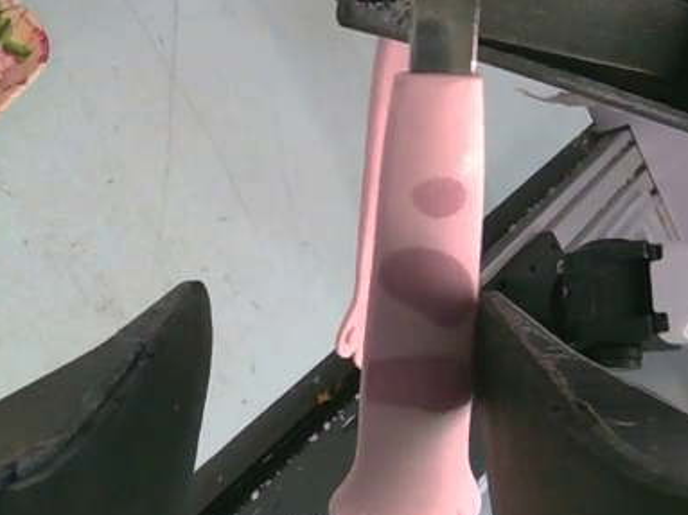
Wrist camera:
Which is the more faraway one, point <40, 361> or point <185, 354>?
=> Looks like point <40, 361>.
Report the depth value at point <629, 429>.
=> I'd estimate 81 mm.
Which is further off, point <635, 354> or point <433, 203>?
=> Point <635, 354> is the more distant one.
Need to know the nearer one: point <381, 248> or point <606, 282>.
=> It's point <381, 248>.
If I drew a straight line from point <635, 354> to point <606, 282>, how long would it be?
=> It comes to 51 mm.
